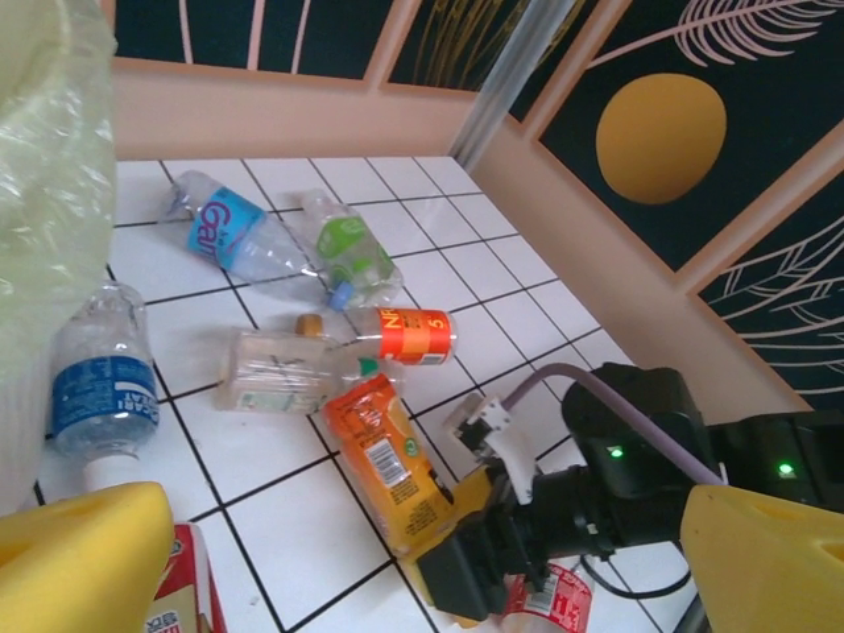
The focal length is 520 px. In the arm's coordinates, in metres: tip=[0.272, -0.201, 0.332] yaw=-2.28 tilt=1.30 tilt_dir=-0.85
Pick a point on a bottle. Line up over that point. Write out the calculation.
Bottle: pixel (103, 383)
Going straight down, the gripper lands: below the picture
Gap right in the picture ≈ -0.111 m
Gap up in the picture ≈ 0.174 m
Picture right, in the arm's axes = (cos(yaw), sin(yaw)) = (cos(-2.28), sin(-2.28)) = (-0.651, -0.759)
Picture up, in the arm's axes = (-sin(yaw), cos(yaw)) = (0.759, -0.651)
Move = gap right × picture right + gap up × picture up = -0.111 × (-0.651, -0.759) + 0.174 × (0.759, -0.651) = (0.204, -0.029) m
Target = tip + move = (0.272, -0.201) + (0.204, -0.029) = (0.476, -0.230) m
Length of the move = √(0.204² + (-0.029)²) = 0.206 m
Lined up before moving (within 0.02 m)? 0.206 ≥ 0.02, so no
